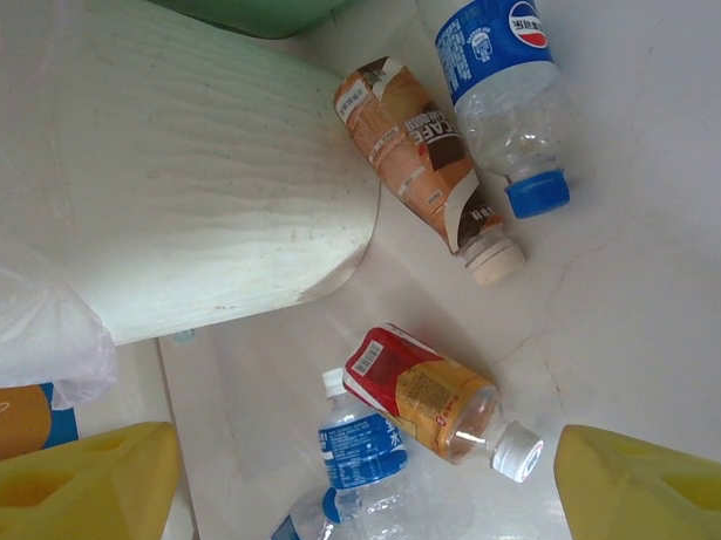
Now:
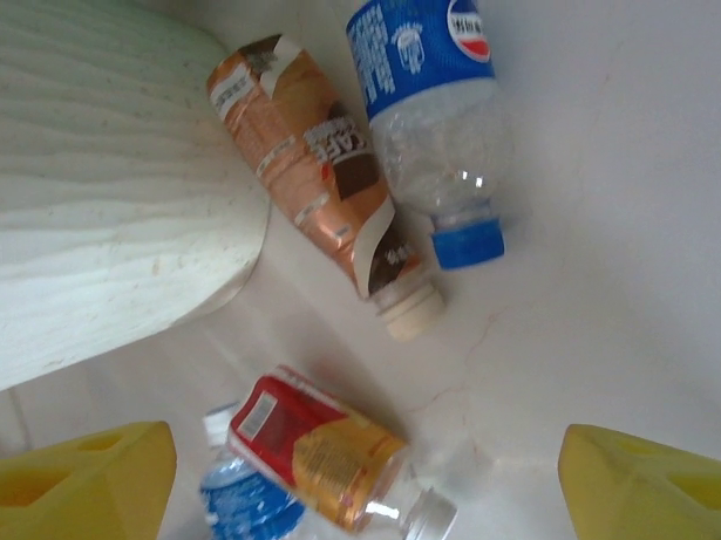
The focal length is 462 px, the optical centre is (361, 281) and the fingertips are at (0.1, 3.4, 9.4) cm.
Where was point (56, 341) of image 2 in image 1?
[225, 284]
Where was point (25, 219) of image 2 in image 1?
[216, 186]
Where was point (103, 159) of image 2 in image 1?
[264, 150]
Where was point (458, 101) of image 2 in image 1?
[522, 79]
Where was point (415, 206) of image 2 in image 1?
[492, 168]
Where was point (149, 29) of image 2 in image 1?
[294, 67]
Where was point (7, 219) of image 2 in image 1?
[206, 184]
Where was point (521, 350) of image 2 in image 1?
[593, 292]
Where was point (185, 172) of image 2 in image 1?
[317, 164]
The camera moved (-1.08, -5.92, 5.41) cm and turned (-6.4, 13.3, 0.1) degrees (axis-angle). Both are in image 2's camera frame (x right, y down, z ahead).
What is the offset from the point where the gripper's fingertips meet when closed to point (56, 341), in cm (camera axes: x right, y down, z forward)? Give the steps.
In image 1: (225, 284)
Lens distortion: small
Corrected for the turn = (225, 284) rotated by (6.4, -13.3, -0.1) degrees = (96, 230)
Shift in y = 230 - 341 = -111 px
Pixels from centre = 230 - 281 = -51 px
Depth = (focal length * move down - pixels from centre * move ahead) / shift = (462 * (-5.92) - (-51) * 5.41) / (-111) = (-2735.04 - (-275.91)) / (-111) = -2459.13 / (-111) = 22.2 cm
Right of the camera = (x - centre x) * depth / focal length = (56 - 361) * 22.2 / 462 = -14.7 cm
Down from the camera = (y - centre y) * depth / focal length = (341 - 281) * 22.2 / 462 = 2.9 cm
From the fingertips = (right, down, depth) - fingertips = (-14.7, 2.9, 22.2) - (0.1, 3.4, 9.4) = (-14.8, -0.5, 12.8) cm
Between the fingers? no
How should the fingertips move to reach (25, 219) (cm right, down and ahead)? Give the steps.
In image 1: (216, 186)
Lens distortion: small
Corrected for the turn = (216, 186) rotated by (6.4, -13.3, -0.1) degrees = (79, 117)
Shift in y = 117 - 219 = -102 px
Pixels from centre = 117 - 281 = -164 px
Depth = (focal length * move down - pixels from centre * move ahead) / shift = (462 * (-5.92) - (-164) * 5.41) / (-102) = (-2735.04 - (-887.24)) / (-102) = -1847.8 / (-102) = 18.1 cm
Right of the camera = (x - centre x) * depth / focal length = (25 - 361) * 18.1 / 462 = -13.2 cm
Down from the camera = (y - centre y) * depth / focal length = (219 - 281) * 18.1 / 462 = -2.4 cm
From the fingertips = (right, down, depth) - fingertips = (-13.2, -2.4, 18.1) - (0.1, 3.4, 9.4) = (-13.3, -5.8, 8.7) cm
Between the fingers? no
